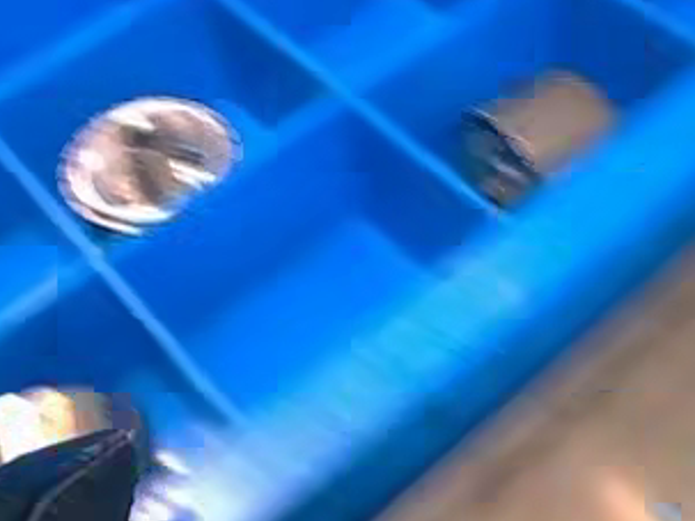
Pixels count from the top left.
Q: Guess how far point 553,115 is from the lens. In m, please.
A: ~0.178m.
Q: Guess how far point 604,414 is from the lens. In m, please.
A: ~0.178m.
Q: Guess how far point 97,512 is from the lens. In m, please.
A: ~0.085m.
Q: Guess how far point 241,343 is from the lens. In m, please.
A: ~0.196m.
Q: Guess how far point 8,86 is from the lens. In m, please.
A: ~0.191m.
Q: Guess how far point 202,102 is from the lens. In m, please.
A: ~0.223m.
